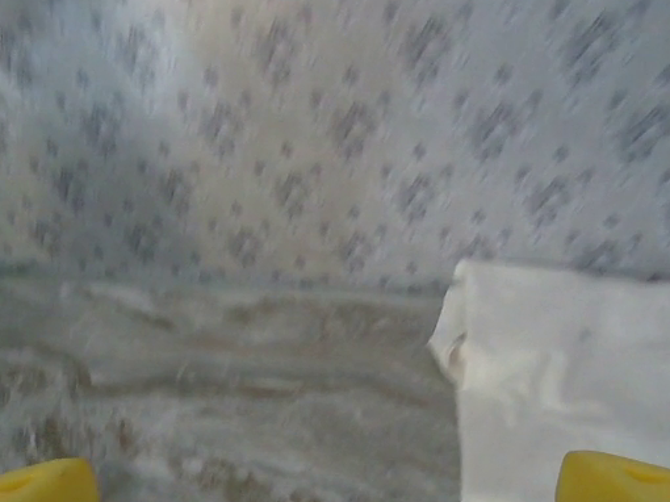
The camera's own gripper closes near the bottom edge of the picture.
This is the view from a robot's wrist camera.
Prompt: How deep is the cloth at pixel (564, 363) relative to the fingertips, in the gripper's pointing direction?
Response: 0.274 meters ahead.

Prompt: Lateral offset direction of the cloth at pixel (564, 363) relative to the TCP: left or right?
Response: Right for the cloth at pixel (564, 363).

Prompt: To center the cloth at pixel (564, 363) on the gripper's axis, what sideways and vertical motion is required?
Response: Move 0.194 meters to the right and 0.159 meters down.

